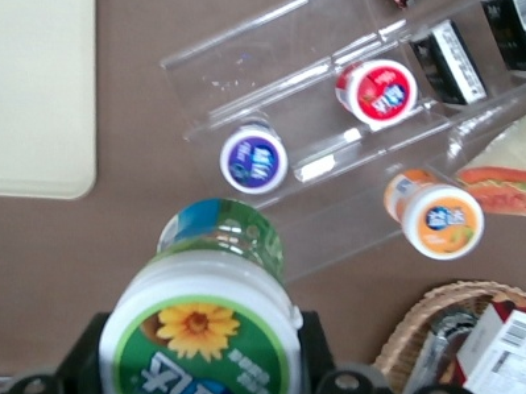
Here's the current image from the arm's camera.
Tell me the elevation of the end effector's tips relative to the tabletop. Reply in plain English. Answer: The tips are 445 mm up.
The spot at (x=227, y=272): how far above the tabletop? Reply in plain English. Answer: It's 464 mm up.
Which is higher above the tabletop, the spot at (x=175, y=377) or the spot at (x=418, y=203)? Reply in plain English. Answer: It's the spot at (x=175, y=377).
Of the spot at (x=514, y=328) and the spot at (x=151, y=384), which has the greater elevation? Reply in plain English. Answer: The spot at (x=151, y=384) is higher.
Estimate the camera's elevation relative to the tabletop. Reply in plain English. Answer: The camera is at 588 mm.
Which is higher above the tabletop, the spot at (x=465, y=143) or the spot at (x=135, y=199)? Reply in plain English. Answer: It's the spot at (x=465, y=143).
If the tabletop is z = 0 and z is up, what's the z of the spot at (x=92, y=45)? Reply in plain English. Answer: It's 0 mm up.
